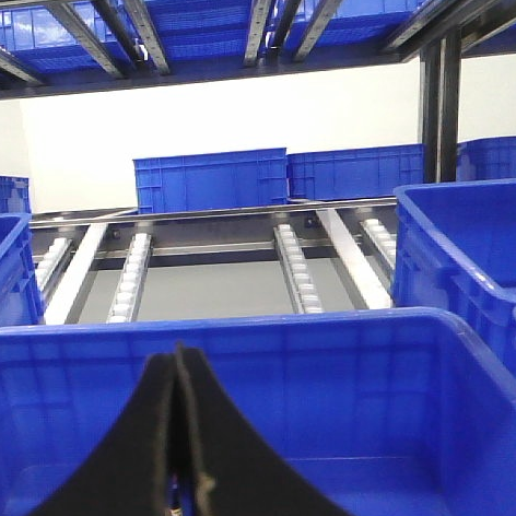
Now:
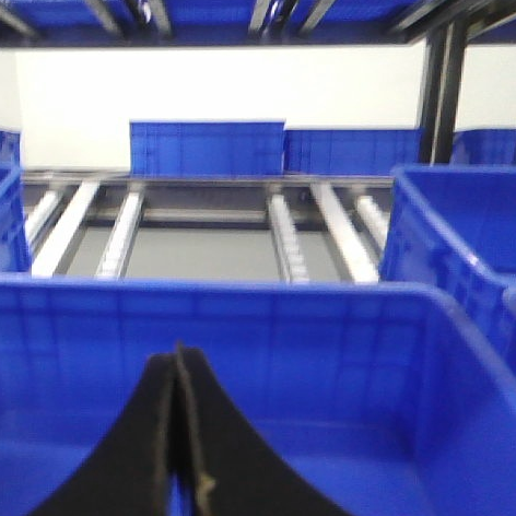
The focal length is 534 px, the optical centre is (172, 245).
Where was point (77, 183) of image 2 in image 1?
[85, 224]
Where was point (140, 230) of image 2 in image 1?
[149, 269]
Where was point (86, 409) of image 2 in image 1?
hidden
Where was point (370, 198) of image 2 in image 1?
[375, 219]
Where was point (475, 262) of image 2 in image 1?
[483, 280]
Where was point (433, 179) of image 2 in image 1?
[435, 197]
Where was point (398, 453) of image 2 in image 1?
[424, 482]
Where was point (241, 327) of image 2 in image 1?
[253, 364]
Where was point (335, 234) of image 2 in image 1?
[344, 259]
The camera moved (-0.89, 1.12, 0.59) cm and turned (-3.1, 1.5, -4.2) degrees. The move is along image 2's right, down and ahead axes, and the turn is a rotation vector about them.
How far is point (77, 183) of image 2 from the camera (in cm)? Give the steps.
Same point in image 1: (85, 224)
Lens distortion: small
Without the rotation = (85, 224) rotated by (3.1, -1.5, 4.2) degrees = (73, 188)
Parallax in y = 188 - 183 = 5 px, too small to triangulate
Depth ~ 110.5 cm
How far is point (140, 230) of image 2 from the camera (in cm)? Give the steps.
Same point in image 1: (149, 269)
Lens distortion: small
Without the rotation = (149, 269) rotated by (3.1, -1.5, 4.2) degrees = (134, 238)
Parallax in y = 238 - 230 = 8 px, too small to triangulate
Depth ~ 109.1 cm
